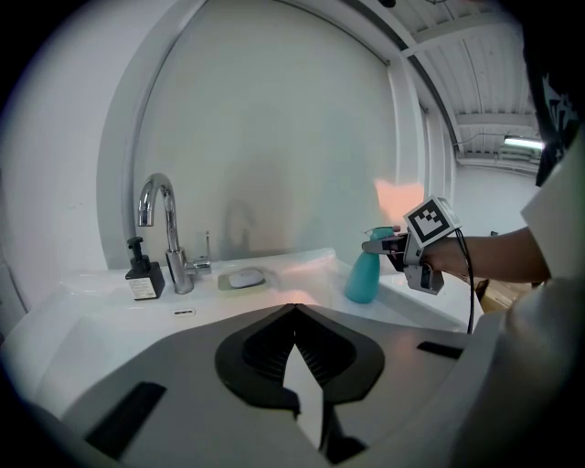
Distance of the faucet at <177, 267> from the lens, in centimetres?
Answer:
25.2 centimetres
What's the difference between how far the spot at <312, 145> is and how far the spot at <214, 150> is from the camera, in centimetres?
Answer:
15.5 centimetres
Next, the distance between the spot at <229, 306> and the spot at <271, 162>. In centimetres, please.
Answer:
50.2 centimetres
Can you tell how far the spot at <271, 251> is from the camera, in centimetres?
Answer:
57.8 centimetres
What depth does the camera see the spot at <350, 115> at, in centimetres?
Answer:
61.7 centimetres
